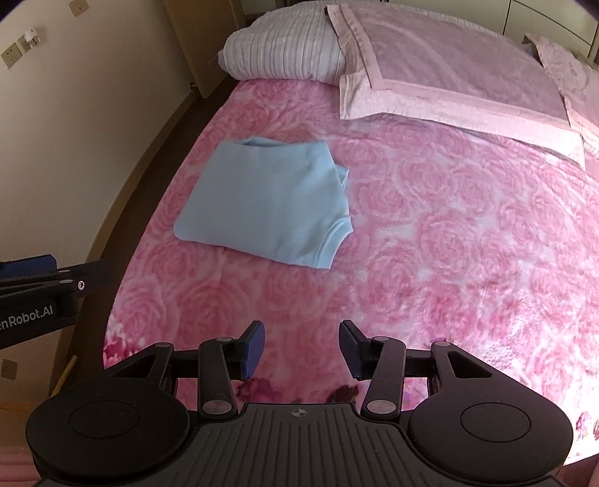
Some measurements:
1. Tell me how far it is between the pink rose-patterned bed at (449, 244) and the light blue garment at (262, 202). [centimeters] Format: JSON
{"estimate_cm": 32.5}
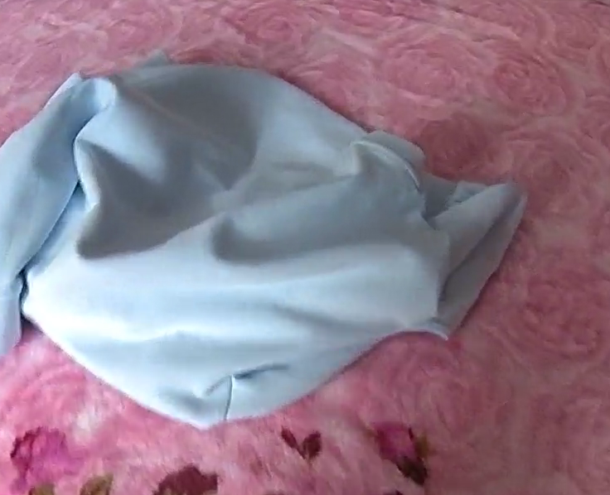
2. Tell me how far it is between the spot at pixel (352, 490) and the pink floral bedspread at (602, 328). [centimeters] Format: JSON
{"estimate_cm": 24.6}
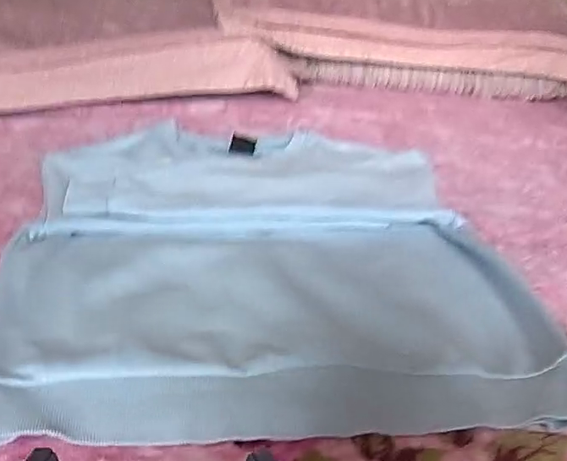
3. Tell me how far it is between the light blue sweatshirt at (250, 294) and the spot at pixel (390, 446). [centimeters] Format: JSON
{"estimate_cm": 17.1}
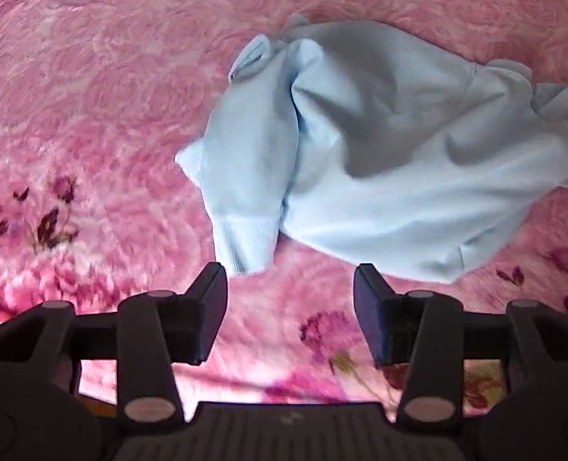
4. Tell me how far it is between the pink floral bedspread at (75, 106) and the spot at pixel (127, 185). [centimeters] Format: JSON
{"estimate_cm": 19.6}
